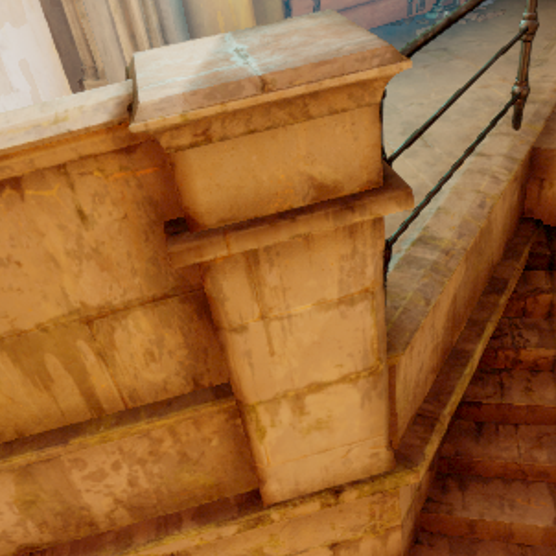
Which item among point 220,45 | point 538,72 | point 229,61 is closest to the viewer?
point 229,61

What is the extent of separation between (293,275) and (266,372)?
43 centimetres

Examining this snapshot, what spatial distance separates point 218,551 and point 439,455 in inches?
57.0

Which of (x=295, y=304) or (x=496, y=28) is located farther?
(x=496, y=28)

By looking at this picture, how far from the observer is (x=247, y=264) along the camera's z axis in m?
1.88

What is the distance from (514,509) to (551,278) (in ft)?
4.77

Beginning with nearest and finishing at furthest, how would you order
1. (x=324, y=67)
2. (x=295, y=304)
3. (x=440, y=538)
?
1. (x=324, y=67)
2. (x=295, y=304)
3. (x=440, y=538)

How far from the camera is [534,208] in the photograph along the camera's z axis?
13.4 ft

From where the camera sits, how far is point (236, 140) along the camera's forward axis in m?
1.65

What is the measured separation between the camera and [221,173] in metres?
1.69

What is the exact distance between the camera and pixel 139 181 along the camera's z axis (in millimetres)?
1774

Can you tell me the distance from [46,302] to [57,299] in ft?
0.13

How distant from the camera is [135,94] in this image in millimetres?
1620

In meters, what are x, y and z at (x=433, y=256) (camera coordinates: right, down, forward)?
(0.72, -0.09, 2.76)

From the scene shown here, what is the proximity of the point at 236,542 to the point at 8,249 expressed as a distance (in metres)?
1.86

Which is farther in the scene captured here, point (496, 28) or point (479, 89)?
point (496, 28)

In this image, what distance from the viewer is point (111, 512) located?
8.30 feet

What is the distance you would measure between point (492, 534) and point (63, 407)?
258cm

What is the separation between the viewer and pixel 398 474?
265 centimetres

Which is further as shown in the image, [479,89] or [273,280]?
[479,89]

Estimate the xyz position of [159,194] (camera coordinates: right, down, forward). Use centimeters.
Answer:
(-37, -26, 181)

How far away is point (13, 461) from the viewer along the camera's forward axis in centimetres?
220

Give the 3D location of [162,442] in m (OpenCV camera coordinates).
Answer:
(-0.47, 0.67, 2.37)
